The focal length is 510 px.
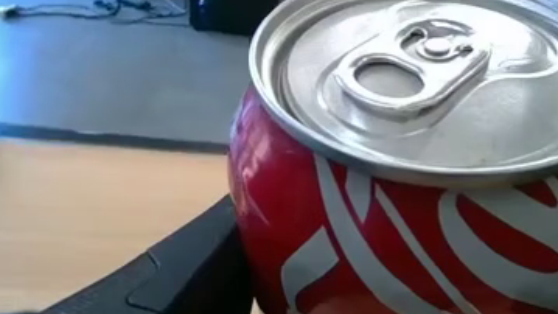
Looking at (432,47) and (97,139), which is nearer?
(432,47)

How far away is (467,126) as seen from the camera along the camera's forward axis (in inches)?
2.49

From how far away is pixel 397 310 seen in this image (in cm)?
6.4

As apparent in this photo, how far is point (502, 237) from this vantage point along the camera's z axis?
58 mm

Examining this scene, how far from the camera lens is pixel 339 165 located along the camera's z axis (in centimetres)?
6.2

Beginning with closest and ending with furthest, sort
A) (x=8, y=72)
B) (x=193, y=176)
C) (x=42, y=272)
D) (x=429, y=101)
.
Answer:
(x=429, y=101) → (x=42, y=272) → (x=193, y=176) → (x=8, y=72)

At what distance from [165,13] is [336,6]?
10.631 feet

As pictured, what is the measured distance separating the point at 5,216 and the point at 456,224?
0.279m

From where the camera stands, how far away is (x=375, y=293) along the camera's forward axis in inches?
2.51

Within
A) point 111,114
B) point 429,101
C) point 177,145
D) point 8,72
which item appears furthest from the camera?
point 8,72

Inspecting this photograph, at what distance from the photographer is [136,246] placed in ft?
0.885

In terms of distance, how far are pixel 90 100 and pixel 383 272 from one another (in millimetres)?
2394

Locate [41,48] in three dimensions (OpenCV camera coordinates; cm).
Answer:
(-116.8, -54.4, 265.8)

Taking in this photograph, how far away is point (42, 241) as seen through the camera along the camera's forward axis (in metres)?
0.272

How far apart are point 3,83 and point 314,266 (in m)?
2.629

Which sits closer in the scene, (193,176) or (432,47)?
(432,47)

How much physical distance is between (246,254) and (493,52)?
0.052 m

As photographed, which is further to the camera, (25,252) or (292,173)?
(25,252)

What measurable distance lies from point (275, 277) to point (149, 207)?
0.229 meters

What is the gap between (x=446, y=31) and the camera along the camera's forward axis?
75 mm

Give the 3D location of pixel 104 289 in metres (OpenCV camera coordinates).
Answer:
(-0.022, 0.017, 0.070)

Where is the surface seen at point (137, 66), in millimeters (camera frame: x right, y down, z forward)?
(-682, -451, 2570)

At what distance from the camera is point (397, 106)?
6.4 centimetres
